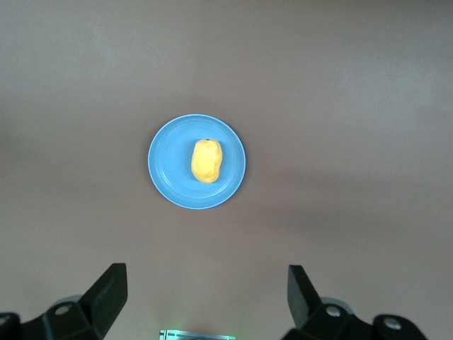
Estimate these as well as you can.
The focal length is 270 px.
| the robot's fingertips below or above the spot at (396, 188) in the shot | Below. |
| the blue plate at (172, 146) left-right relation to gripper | Left. |
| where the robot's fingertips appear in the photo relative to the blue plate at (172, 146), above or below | Below. |
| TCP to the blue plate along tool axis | 41.9 cm. |
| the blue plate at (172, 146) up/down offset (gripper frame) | Up 6.2 cm. |
